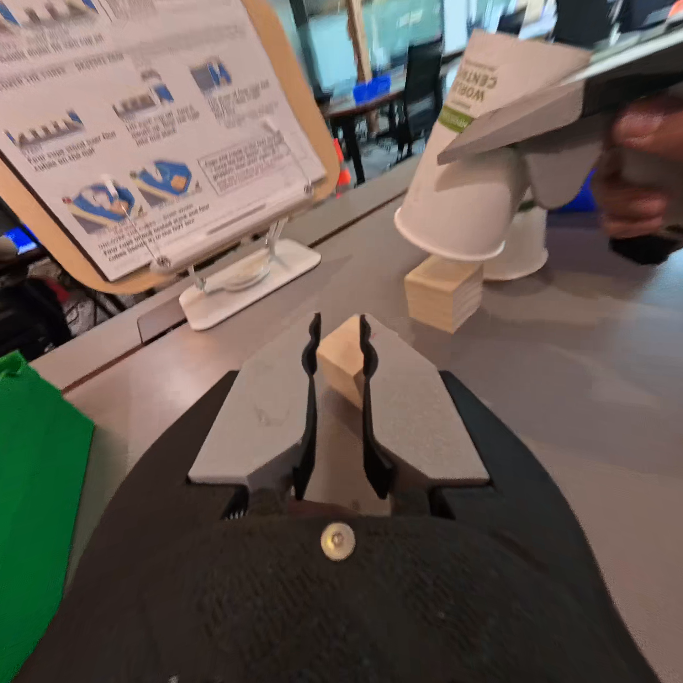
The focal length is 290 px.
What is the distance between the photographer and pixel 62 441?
0.851 feet

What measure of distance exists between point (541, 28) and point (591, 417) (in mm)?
4956

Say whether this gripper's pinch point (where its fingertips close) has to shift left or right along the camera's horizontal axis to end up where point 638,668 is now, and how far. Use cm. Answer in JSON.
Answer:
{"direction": "right", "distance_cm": 4.3}

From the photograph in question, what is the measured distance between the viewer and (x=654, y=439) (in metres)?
0.169

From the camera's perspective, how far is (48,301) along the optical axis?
167.3 cm

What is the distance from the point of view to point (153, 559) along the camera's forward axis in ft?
0.164

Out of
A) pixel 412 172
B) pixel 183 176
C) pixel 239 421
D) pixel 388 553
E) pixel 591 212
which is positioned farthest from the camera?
pixel 412 172

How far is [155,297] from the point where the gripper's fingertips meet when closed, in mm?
528

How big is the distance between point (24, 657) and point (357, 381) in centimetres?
24.3

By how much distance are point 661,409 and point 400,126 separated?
126.83 inches

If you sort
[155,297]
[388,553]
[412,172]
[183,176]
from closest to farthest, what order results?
[388,553] < [183,176] < [155,297] < [412,172]

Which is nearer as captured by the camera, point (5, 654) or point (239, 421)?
point (239, 421)

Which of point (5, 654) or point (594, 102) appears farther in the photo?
point (5, 654)

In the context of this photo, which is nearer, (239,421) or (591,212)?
(239,421)

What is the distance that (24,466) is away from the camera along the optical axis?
0.212 m

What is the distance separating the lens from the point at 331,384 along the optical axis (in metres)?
0.260

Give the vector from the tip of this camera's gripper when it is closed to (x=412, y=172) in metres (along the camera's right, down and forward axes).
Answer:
(0.165, -0.379, 0.514)

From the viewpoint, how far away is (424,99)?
2.622m

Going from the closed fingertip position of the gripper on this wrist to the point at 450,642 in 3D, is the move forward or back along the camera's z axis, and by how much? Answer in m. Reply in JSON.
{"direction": "back", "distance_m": 0.113}

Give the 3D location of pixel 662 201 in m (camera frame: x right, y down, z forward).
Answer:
(0.179, -0.078, 0.160)

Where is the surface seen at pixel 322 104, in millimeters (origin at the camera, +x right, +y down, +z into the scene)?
(-243, -3080, 3728)

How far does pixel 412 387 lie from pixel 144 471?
0.072 m

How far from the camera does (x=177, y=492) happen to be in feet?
0.199

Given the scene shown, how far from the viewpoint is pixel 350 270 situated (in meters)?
0.414

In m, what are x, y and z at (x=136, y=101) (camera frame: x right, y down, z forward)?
(-0.204, -0.240, 0.286)

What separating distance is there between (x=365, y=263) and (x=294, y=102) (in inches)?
8.46

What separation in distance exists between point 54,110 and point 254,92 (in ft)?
0.629
